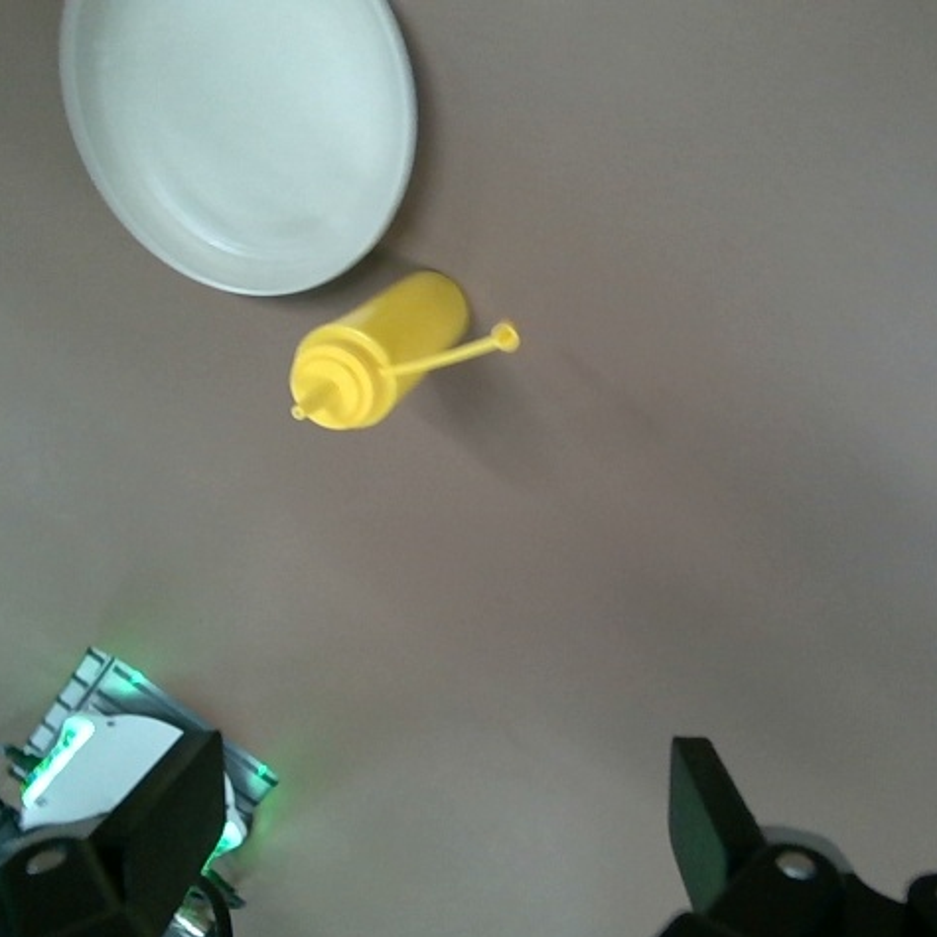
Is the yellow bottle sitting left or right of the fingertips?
left

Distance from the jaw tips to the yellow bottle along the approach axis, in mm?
~169 millimeters

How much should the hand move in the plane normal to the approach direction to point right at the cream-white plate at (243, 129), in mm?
134 millimeters left, 224 millimeters up

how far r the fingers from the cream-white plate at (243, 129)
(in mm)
~393 millimeters

